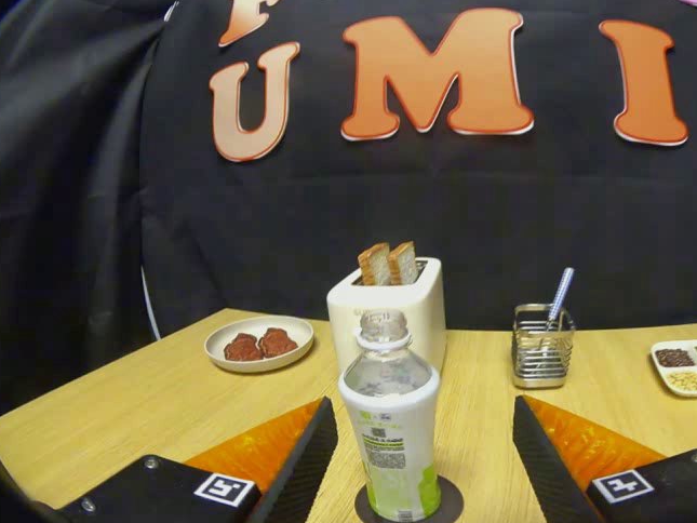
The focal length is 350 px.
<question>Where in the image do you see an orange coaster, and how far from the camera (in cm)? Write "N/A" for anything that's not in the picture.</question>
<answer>N/A</answer>
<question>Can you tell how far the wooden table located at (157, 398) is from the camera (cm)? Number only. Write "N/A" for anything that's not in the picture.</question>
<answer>40.7</answer>
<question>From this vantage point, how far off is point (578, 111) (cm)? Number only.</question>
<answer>42.2</answer>
